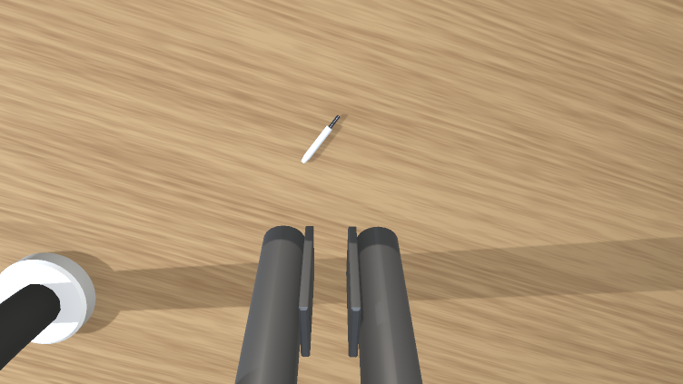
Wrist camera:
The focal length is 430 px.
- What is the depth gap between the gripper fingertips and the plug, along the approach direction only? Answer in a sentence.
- Projected onto the approach axis, the distance from the fingertips to the plug comes to 10 inches.
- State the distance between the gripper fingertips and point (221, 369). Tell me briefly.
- The distance from the fingertips to point (221, 369) is 16 inches.
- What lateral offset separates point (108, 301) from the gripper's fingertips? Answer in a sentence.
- Seen from the wrist camera, point (108, 301) is offset from the fingertips by 9 inches to the left.
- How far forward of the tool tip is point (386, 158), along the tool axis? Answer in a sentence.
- The along-axis distance from the fingertips to point (386, 158) works out to 10 inches.
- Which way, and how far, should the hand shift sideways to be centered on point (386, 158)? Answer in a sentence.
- Measured left/right from the fingertips, point (386, 158) sits 2 inches to the right.
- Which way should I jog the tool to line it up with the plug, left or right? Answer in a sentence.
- In this image, the plug sits on the gripper's left.
